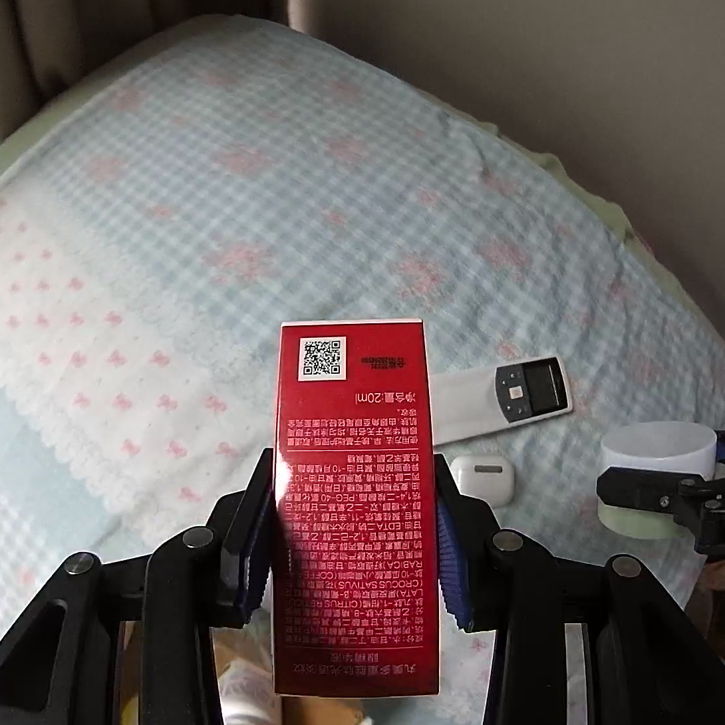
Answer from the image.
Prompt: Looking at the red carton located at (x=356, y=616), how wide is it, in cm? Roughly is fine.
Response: 4 cm.

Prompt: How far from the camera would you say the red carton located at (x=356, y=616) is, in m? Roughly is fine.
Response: 0.09 m.

